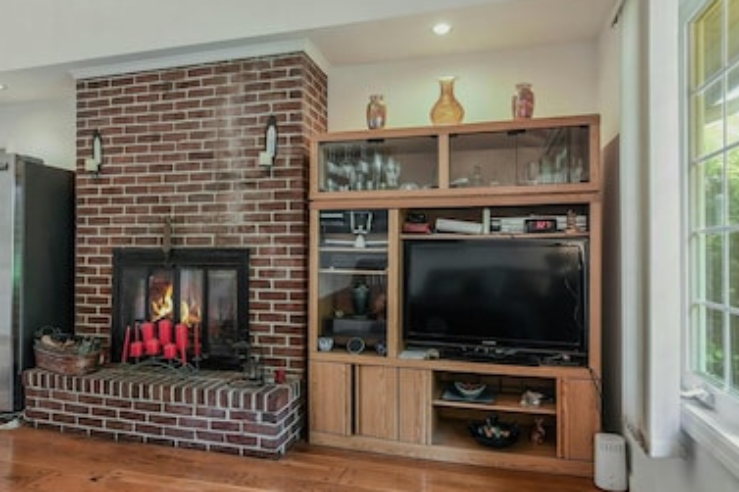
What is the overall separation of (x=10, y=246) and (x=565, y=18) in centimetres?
397

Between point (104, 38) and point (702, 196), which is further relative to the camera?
point (104, 38)

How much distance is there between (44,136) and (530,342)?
4.46 m

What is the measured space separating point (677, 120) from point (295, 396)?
239 centimetres

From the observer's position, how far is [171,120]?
11.7ft

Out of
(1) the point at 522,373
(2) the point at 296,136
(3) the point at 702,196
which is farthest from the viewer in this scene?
(2) the point at 296,136

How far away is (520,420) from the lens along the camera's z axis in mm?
3235

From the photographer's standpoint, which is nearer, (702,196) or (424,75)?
(702,196)

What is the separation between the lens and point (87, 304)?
12.0 feet

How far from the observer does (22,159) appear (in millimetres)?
3488

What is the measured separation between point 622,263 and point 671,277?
380 mm

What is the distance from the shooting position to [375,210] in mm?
3186

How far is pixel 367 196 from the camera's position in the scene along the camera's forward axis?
314cm

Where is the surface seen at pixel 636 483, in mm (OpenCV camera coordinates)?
(1258, 1141, 2442)

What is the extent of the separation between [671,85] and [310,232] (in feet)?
6.63

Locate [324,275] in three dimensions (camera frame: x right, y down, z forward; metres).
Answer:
(-0.31, 0.20, 3.31)

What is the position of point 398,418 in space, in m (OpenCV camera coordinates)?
(0.16, 1.04, 2.96)

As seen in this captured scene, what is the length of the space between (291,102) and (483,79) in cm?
133

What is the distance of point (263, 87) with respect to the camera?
341 centimetres

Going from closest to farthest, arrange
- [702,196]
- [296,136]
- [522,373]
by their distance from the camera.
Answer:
[702,196], [522,373], [296,136]

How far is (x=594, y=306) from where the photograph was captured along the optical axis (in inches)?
111

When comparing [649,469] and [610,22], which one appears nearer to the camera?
[649,469]

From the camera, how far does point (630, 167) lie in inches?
91.0
